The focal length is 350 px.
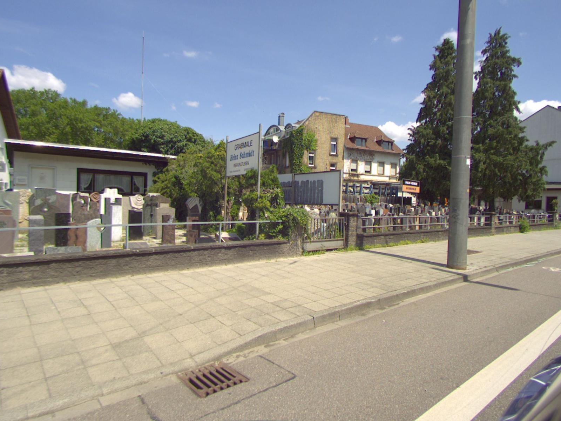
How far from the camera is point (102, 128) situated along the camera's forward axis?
7651 centimetres

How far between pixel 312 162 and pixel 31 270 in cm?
4241

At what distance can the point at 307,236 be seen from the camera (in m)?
8.90

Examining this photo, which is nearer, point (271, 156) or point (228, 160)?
point (228, 160)

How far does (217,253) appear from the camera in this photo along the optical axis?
6921 mm

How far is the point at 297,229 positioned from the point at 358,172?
39.0 m

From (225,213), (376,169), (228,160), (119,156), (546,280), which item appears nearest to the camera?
(546,280)

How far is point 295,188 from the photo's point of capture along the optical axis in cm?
1177

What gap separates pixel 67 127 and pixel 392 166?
64734 mm

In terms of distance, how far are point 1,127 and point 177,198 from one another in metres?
28.1

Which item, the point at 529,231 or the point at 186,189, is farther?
the point at 529,231

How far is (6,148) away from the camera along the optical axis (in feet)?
45.9

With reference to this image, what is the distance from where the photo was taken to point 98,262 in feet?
17.8

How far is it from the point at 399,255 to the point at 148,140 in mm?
13018

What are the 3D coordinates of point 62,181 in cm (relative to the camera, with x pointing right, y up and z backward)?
(-937, 119, -1448)

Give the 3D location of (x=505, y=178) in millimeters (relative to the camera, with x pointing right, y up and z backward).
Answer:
(18356, 2516, -29510)

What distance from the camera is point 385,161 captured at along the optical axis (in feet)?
157

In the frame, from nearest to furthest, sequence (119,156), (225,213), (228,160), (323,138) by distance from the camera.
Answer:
(228,160) → (225,213) → (119,156) → (323,138)

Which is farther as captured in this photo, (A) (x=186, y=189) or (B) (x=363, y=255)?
(A) (x=186, y=189)

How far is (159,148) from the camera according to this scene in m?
16.9

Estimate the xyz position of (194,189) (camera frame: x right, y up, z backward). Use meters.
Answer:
(-3.11, 0.72, -12.42)

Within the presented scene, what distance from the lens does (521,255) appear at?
34.4 feet

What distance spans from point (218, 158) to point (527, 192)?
92.6ft
